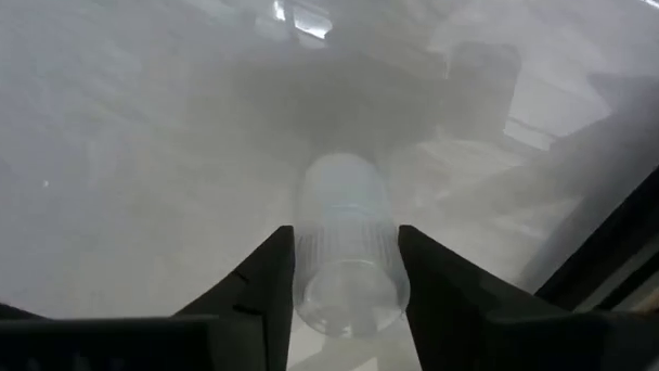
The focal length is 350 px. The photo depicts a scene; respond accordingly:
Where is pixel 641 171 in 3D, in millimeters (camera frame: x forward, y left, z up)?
(127, -111, 5)

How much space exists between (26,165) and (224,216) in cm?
9.4

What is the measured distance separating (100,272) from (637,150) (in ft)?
0.799

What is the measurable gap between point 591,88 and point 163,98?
15.0cm

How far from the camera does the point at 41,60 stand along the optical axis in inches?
5.14

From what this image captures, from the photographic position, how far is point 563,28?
0.109 meters

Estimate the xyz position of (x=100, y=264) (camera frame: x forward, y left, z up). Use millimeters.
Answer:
(180, 120, -41)

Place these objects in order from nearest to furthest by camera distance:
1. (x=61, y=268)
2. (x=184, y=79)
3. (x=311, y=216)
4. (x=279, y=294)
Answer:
1. (x=279, y=294)
2. (x=311, y=216)
3. (x=184, y=79)
4. (x=61, y=268)

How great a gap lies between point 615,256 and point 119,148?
0.653ft

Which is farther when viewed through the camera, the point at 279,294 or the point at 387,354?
the point at 387,354

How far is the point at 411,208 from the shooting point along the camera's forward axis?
0.473ft

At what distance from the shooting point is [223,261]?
0.556 ft

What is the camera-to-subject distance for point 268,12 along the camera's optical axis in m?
0.115

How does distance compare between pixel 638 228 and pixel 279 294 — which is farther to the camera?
pixel 638 228

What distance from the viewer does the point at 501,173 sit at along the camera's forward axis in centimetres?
13.3

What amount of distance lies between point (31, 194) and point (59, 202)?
13 millimetres

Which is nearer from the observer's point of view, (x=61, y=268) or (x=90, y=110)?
(x=90, y=110)

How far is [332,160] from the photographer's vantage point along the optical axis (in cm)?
13.6

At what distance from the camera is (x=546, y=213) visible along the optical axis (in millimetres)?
139

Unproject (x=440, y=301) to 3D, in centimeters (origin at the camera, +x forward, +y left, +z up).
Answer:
(7.8, -2.4, -2.5)

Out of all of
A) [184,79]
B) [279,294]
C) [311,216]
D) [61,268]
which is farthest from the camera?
[61,268]

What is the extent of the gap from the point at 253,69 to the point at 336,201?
5.7 cm

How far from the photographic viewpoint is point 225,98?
0.428ft
